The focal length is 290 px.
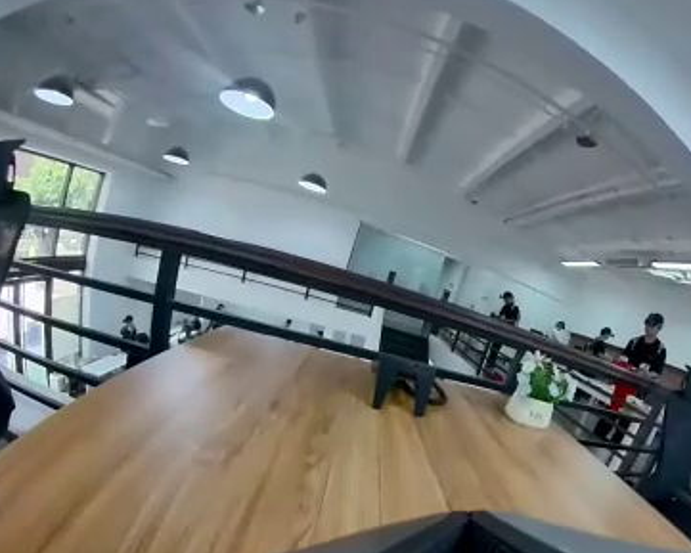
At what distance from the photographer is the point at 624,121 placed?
963mm

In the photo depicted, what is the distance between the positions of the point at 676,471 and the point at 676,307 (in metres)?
4.710

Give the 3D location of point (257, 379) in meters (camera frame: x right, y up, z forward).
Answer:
(-0.173, -0.183, 0.546)

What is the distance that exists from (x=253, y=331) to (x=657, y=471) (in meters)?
1.677

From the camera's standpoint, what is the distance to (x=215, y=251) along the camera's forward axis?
947mm

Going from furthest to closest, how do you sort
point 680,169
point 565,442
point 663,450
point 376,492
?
point 680,169 > point 663,450 > point 565,442 > point 376,492

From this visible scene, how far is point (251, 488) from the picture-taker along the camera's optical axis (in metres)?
0.267

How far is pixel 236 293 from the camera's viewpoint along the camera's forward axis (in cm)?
629.8

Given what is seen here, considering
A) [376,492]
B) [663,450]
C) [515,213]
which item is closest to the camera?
[376,492]

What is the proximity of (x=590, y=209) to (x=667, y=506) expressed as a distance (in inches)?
175.80

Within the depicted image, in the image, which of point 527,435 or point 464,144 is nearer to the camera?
point 527,435

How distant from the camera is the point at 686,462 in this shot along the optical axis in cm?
51.2

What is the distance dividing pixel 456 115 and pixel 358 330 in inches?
160.83

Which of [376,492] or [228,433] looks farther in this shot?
[228,433]

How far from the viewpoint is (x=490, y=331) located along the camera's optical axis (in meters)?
0.881

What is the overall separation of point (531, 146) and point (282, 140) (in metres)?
4.381

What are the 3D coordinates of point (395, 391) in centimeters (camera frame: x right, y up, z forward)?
(10.4, -26.1, 62.8)

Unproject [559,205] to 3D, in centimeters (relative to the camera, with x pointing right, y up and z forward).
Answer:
(319.5, 134.0, 383.3)

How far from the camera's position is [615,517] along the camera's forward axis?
0.211 metres

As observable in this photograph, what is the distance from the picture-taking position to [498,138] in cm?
375.9

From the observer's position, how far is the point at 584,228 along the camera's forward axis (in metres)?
4.110

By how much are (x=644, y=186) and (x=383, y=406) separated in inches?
157.41

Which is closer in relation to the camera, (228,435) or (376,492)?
(376,492)
